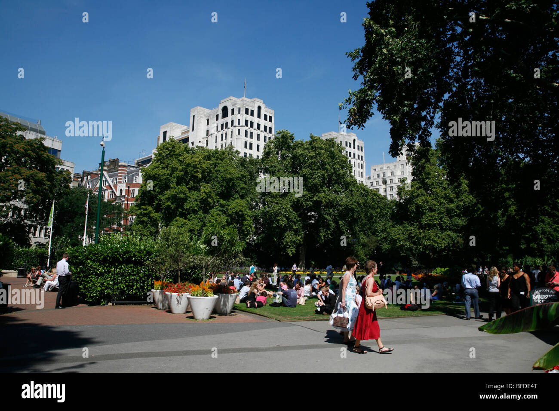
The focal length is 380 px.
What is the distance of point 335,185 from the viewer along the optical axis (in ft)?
154

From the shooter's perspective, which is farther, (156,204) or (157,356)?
(156,204)

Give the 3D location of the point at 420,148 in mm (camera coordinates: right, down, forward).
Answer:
(5927, -2416, 15805)

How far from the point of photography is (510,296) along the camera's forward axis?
1220 centimetres

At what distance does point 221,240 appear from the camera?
13961mm

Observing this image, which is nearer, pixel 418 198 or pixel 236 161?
pixel 418 198

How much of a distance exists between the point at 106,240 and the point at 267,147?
3711 cm

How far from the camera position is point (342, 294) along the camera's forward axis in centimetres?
817

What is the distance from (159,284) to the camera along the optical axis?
15.0 meters

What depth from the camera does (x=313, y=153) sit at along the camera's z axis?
45.9 meters

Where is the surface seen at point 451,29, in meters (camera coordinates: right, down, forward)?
(6.37, -6.52, 13.90)

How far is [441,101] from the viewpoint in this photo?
15.1 m

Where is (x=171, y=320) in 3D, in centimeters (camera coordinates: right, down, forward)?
(-341, 364, 1188)

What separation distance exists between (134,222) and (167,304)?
3061 cm

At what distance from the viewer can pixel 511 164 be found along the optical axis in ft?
52.5

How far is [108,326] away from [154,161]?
119ft

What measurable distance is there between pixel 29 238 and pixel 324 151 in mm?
36082

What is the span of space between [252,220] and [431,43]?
3541 centimetres

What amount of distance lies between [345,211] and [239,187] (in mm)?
13231
